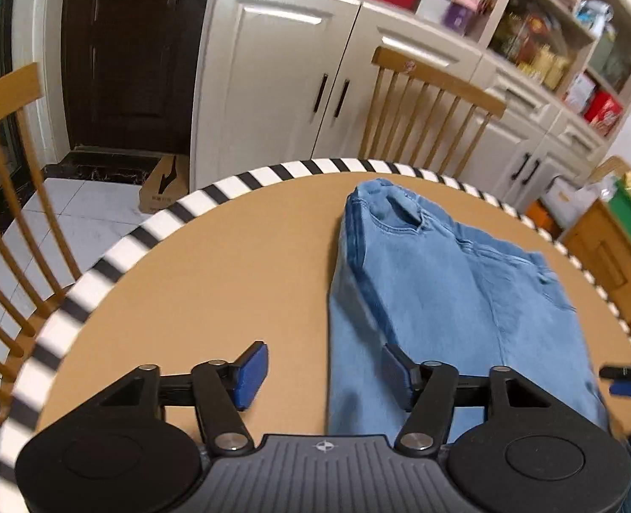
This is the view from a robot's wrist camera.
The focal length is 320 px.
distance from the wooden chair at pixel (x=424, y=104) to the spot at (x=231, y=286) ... 97.8 cm
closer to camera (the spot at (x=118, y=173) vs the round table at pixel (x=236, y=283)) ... The round table at pixel (x=236, y=283)
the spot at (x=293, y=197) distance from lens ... 35.5 cm
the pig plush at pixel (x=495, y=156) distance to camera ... Not in frame
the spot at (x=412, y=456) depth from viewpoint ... 5.5 cm
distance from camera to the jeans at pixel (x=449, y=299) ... 26.2 cm
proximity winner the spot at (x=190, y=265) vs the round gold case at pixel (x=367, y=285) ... Not in this picture
